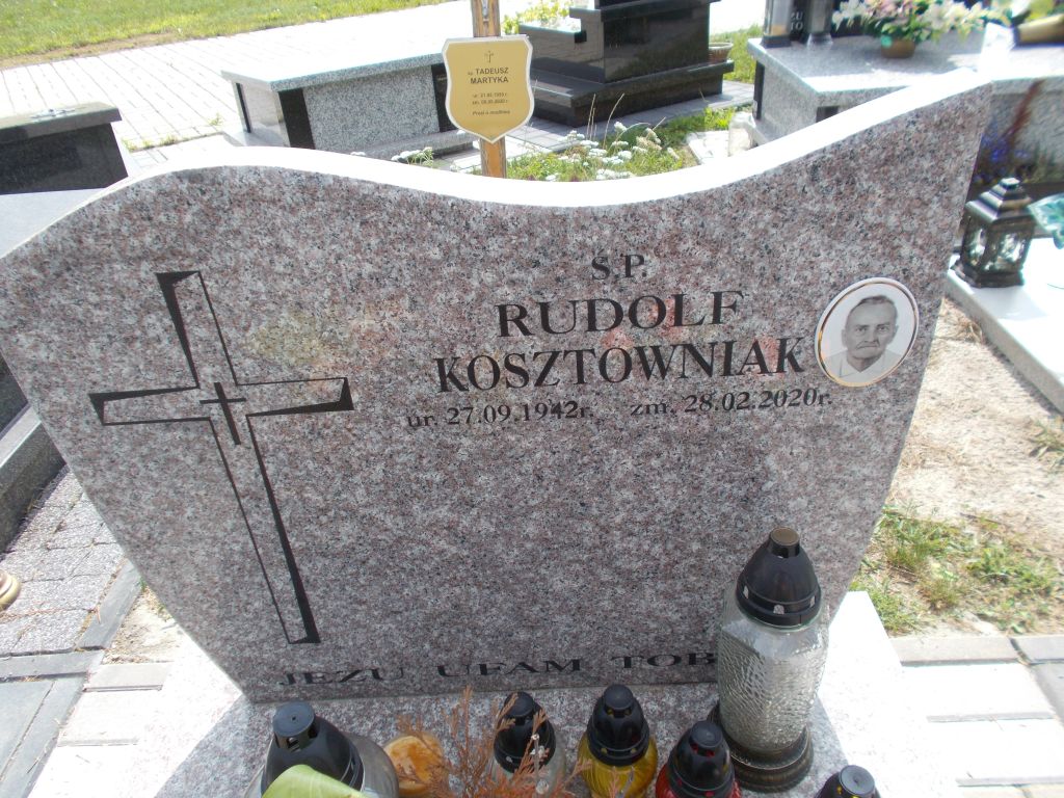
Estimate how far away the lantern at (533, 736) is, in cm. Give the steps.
Endpoints: (537, 701), (537, 792)
True size ≈ 9.9 cm
Size in the image = 792 − 701 = 91 px
Focal length ≈ 800 px
Distance from the camera = focal length × true size ÷ size in the image = 800 × 9.9 ÷ 91 = 87.0 cm
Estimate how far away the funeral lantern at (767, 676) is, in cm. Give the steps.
Endpoints: (787, 528), (752, 791)
True size ≈ 29.6 cm
Size in the image = √((787 − 752)² + (791 − 528)²) = 265 px
Distance from the camera = focal length × true size ÷ size in the image = 800 × 29.6 ÷ 265 = 89.4 cm
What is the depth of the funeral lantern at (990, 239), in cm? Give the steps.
Endpoints: (1009, 177), (986, 288)
True size ≈ 33.4 cm
Size in the image = √((1009 − 986)² + (288 − 177)²) = 113 px
Distance from the camera = focal length × true size ÷ size in the image = 800 × 33.4 ÷ 113 = 236.5 cm
